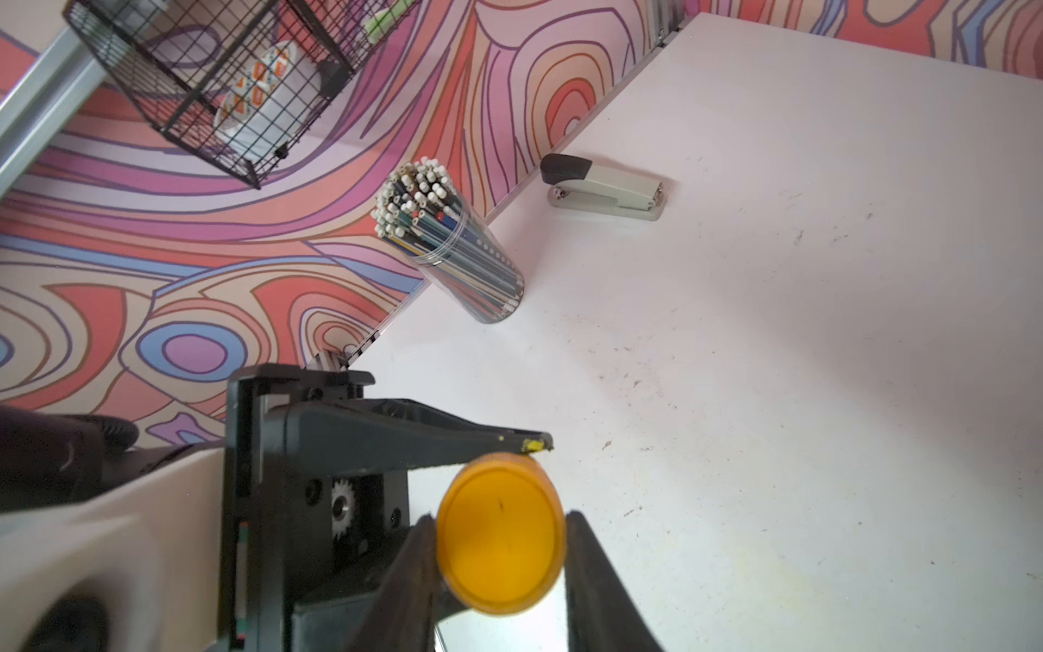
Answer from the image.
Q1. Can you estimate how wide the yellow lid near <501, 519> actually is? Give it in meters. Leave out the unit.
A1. 0.031

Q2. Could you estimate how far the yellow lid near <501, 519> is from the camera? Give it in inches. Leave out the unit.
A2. 3.5

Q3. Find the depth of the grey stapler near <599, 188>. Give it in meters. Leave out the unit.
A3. 0.428

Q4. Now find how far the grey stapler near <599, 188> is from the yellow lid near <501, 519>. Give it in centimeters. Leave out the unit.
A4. 40.6

